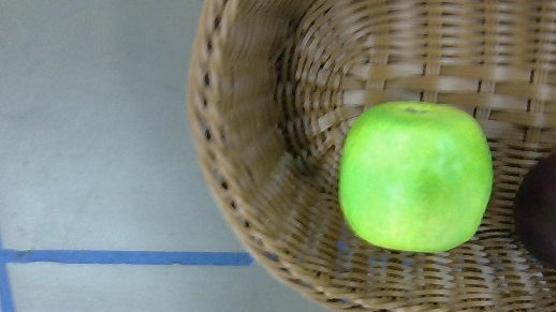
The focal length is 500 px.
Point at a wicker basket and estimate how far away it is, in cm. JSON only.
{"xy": [532, 48], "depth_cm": 29.7}
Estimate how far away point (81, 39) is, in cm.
29.8
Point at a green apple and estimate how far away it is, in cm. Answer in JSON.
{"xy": [415, 186], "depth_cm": 24.5}
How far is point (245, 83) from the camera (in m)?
0.270
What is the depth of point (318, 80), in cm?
30.0
